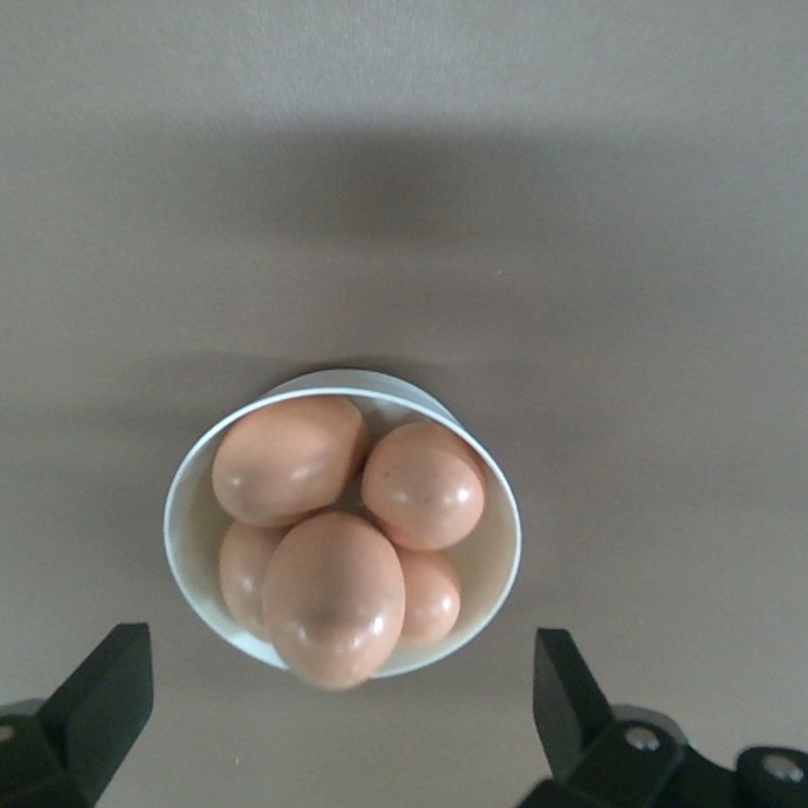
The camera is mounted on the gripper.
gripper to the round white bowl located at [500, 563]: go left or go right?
Right
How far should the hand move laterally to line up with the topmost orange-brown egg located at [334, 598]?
6 mm to the left
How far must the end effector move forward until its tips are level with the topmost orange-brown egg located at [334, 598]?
28 mm
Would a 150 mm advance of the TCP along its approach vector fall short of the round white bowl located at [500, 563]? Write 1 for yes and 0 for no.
0
